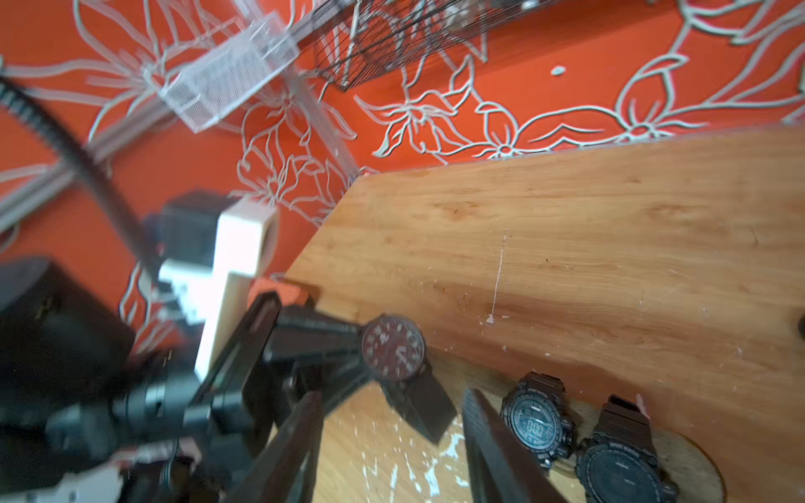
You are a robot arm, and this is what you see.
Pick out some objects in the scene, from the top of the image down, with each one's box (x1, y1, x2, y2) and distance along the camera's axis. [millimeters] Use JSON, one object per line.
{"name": "white plastic box", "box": [157, 13, 299, 133], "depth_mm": 538}
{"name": "wooden board", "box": [287, 127, 805, 502], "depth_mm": 335}
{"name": "wooden board", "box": [314, 350, 724, 503], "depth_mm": 368}

